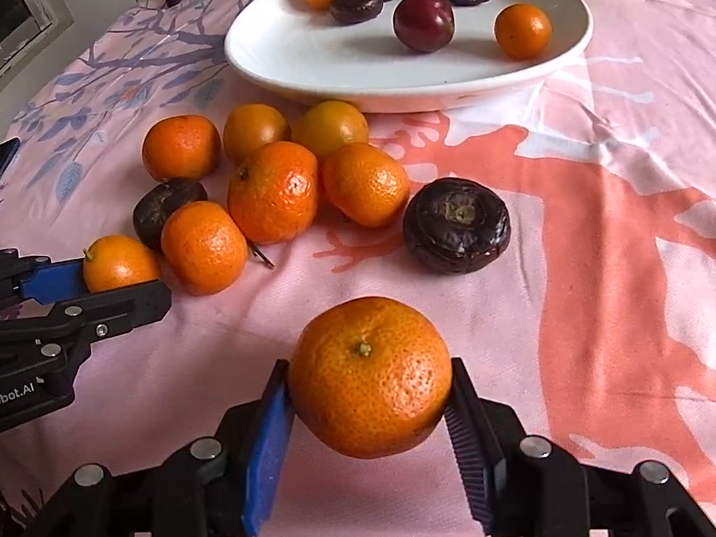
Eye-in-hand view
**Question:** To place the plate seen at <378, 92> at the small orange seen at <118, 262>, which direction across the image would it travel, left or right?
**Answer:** left

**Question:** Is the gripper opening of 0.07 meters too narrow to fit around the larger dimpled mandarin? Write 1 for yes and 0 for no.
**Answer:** 0

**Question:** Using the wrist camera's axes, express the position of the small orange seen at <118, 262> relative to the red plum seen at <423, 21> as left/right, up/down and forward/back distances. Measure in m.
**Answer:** 0.136 meters to the left; 0.144 meters down; 0.065 meters back

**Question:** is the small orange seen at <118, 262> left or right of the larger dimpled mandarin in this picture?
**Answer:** left

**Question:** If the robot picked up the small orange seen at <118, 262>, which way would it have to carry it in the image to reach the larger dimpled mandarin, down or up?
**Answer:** down

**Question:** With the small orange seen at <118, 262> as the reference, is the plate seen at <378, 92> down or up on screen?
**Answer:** up

